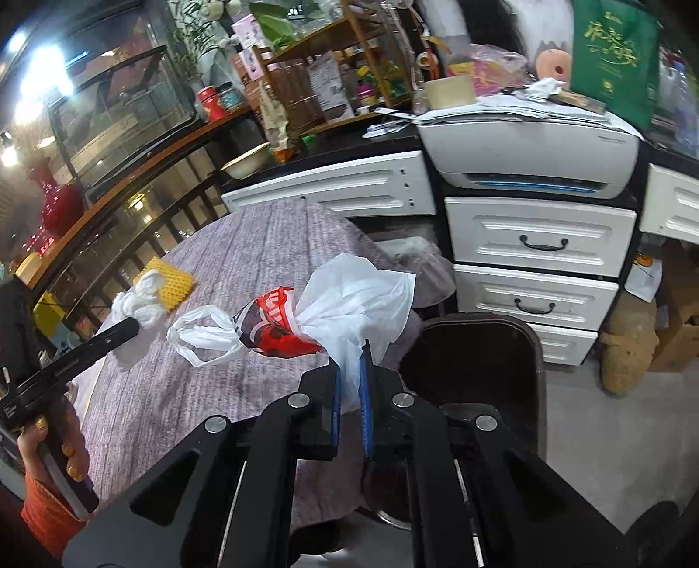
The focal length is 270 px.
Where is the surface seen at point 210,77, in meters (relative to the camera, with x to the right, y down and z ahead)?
(-0.739, -1.077, 0.957)

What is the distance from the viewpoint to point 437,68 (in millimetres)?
546

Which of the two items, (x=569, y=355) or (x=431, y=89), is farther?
(x=569, y=355)

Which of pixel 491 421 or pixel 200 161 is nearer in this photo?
pixel 491 421

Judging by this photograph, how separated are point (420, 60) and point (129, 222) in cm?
150.8

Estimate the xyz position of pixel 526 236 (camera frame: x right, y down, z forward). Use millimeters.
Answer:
(359, -96, 459)

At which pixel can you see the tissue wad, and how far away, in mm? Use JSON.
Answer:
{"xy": [140, 301], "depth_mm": 194}

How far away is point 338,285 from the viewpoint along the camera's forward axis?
0.414 ft

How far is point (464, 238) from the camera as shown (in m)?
0.555

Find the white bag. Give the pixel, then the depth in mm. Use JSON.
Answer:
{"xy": [358, 297], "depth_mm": 124}

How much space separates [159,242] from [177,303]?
118.6 cm

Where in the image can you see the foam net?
(171,284)

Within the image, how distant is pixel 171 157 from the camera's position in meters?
0.756

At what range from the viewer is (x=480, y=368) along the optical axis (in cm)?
41.2

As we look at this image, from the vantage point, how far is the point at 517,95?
0.322 m

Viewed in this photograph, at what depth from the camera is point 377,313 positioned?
0.124 m

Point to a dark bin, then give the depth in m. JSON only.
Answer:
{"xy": [537, 349], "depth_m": 0.281}

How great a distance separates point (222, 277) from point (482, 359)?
43.5 centimetres

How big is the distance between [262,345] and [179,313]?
313 mm

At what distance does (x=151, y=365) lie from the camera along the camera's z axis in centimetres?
27.7

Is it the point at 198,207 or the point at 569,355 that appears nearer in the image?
the point at 569,355
